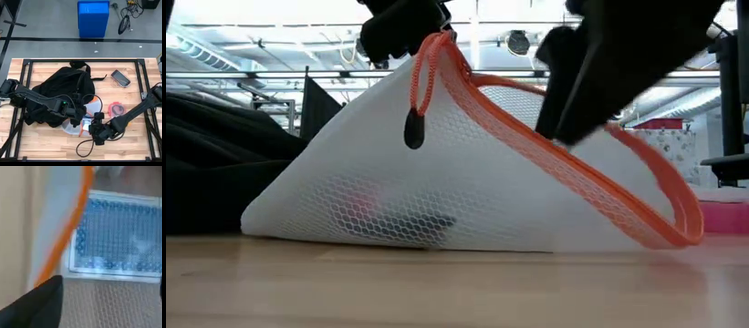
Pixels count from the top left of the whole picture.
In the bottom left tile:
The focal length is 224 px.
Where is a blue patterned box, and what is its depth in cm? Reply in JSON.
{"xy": [126, 243], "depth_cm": 18.4}
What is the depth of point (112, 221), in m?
0.18
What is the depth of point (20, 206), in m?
0.18
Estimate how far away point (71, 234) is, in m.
0.18
